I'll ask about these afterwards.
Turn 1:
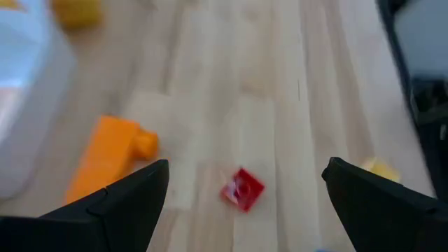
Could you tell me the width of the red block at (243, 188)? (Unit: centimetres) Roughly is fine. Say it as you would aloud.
three centimetres
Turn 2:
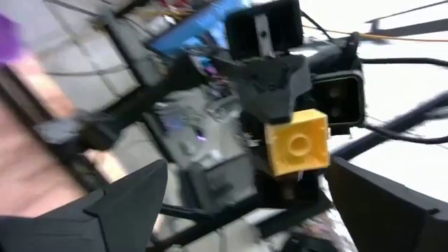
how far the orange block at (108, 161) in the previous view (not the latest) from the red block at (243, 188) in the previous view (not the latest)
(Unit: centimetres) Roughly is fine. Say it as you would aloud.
thirteen centimetres
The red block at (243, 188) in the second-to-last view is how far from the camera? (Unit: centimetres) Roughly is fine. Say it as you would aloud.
twenty-two centimetres
